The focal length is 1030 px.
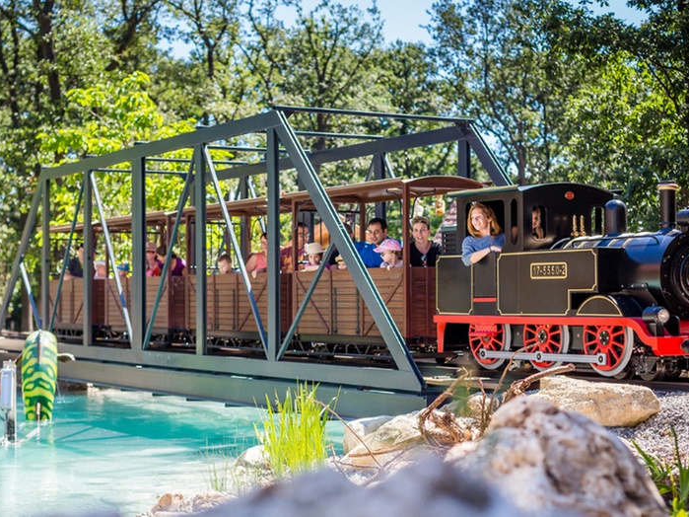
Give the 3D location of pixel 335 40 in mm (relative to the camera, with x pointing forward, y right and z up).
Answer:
(38746, -332, 8181)

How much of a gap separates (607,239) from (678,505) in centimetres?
718

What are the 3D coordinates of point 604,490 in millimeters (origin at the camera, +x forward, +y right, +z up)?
(3322, 846, -755)

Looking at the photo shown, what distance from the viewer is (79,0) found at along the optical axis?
31854 millimetres

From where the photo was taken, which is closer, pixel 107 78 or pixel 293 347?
pixel 293 347

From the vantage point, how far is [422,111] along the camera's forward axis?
39.3 meters

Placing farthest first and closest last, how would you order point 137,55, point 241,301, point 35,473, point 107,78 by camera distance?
point 137,55 > point 107,78 > point 241,301 > point 35,473

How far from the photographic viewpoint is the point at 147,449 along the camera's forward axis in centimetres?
1513

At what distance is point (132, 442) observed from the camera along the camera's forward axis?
1597 cm

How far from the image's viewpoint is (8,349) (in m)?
22.3

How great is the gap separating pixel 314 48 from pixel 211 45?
12.7ft

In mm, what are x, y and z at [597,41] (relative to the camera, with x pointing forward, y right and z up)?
(18216, 4516, 3859)

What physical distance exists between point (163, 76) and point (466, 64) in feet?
36.9

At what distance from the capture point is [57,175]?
20.9m

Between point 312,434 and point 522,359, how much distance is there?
14.6ft

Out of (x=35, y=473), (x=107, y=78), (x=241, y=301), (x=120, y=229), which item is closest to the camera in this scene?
(x=35, y=473)

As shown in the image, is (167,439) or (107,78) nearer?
(167,439)

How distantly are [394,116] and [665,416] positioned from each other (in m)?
6.18

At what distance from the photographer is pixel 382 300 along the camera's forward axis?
12.7 meters

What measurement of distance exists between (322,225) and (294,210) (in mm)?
955

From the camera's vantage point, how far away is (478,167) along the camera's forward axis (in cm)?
4472

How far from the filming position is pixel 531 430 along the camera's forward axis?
3.47m

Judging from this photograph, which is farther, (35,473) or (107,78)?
(107,78)
